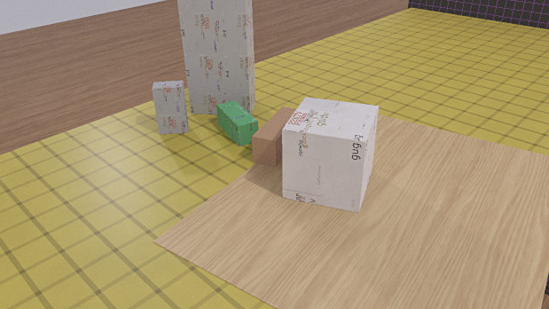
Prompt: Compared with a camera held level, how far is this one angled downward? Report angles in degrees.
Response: About 31 deg

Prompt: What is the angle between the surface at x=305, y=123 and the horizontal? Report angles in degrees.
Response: About 0 deg

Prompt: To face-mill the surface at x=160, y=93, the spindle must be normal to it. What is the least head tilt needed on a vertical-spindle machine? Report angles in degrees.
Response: About 90 deg

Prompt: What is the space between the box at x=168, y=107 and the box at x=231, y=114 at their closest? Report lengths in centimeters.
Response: About 4.8 cm

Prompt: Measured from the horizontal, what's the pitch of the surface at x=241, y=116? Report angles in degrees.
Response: About 0 deg

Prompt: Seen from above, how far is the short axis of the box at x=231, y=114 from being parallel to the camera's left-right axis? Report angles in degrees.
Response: About 27 deg

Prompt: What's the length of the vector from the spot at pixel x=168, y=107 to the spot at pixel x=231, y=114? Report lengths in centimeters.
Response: About 9.8 cm

